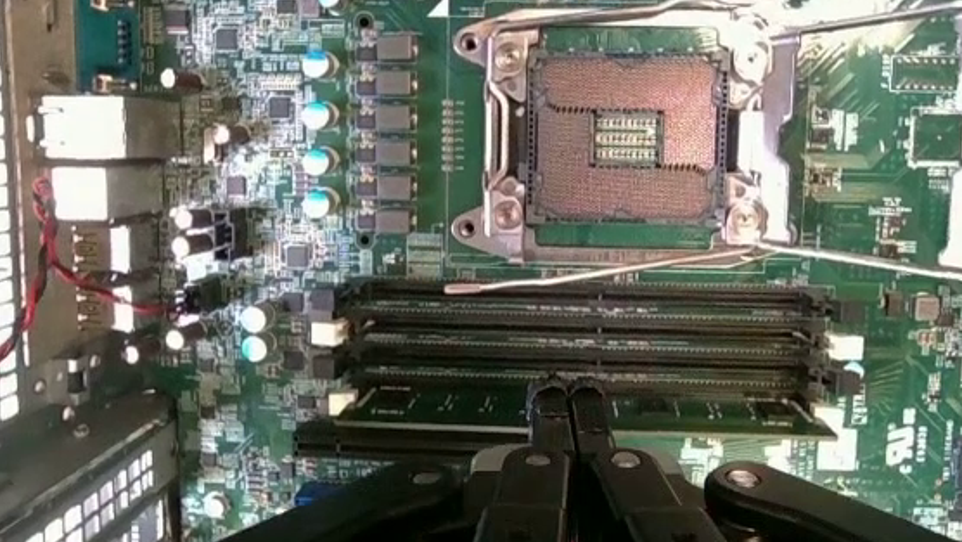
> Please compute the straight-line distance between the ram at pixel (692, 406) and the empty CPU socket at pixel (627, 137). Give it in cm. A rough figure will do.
8 cm
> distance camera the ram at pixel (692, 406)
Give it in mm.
202 mm
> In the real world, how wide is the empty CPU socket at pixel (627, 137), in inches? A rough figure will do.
2 in
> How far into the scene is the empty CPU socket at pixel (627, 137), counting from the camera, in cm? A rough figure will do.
20 cm
